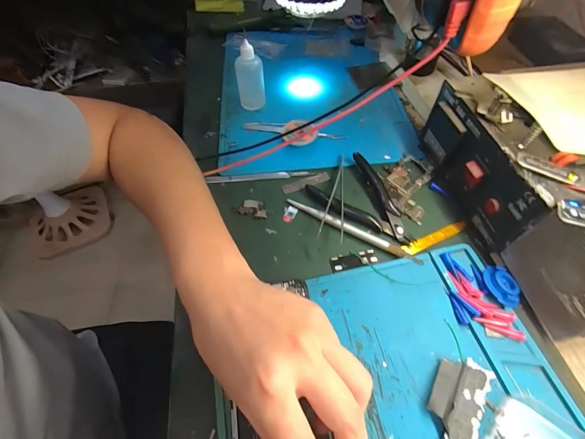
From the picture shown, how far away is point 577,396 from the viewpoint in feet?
0.727

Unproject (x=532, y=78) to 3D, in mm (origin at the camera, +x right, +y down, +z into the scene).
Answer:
(213, -125, 264)

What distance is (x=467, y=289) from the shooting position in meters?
0.256

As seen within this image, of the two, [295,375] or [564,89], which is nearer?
[295,375]

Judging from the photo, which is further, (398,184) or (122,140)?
(398,184)

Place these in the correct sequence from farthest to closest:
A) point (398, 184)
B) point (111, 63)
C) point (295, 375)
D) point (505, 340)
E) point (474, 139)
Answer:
point (111, 63) → point (398, 184) → point (474, 139) → point (505, 340) → point (295, 375)

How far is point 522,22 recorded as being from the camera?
15.63 inches

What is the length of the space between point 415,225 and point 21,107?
0.355 meters

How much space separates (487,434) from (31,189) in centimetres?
38.0

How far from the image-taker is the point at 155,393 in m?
0.457

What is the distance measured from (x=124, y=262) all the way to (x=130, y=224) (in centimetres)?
22.8

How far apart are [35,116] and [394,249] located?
32.2cm

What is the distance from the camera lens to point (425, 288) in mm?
264

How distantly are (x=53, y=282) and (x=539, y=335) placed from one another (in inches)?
54.51

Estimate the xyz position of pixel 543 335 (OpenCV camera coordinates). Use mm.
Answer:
(207, 95, 246)

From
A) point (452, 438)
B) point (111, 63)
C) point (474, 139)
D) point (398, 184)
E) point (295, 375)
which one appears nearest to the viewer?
point (295, 375)

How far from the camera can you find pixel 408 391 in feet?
0.722

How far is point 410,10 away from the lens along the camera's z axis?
1.095 ft

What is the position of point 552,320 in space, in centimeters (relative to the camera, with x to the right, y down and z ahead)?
(20.9, 8.1, 24.0)

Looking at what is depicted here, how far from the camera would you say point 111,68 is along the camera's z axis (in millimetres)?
891

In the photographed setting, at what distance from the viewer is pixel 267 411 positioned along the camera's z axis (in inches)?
6.09

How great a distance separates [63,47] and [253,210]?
98.6 cm

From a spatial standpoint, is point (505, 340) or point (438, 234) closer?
point (505, 340)
